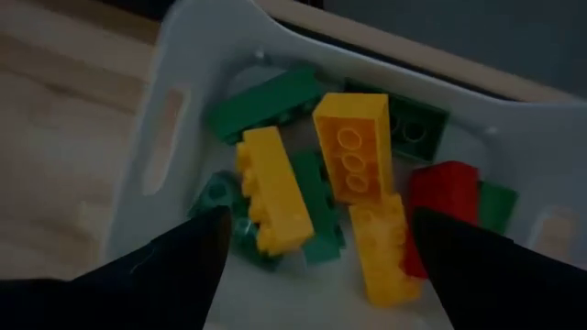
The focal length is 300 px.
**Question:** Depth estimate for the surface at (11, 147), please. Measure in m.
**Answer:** Looking through the camera, the surface at (11, 147) is about 0.206 m away.

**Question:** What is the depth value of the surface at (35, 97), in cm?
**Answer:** Measured from the camera, the surface at (35, 97) is 20.4 cm away.

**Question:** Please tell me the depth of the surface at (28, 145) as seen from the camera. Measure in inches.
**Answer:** The distance between the lens and the surface at (28, 145) is 8.1 in.

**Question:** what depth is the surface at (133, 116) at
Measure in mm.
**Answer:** Looking through the camera, the surface at (133, 116) is about 202 mm away.

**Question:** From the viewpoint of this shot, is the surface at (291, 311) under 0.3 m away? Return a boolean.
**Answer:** true

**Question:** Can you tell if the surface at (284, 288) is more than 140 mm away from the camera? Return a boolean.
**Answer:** true

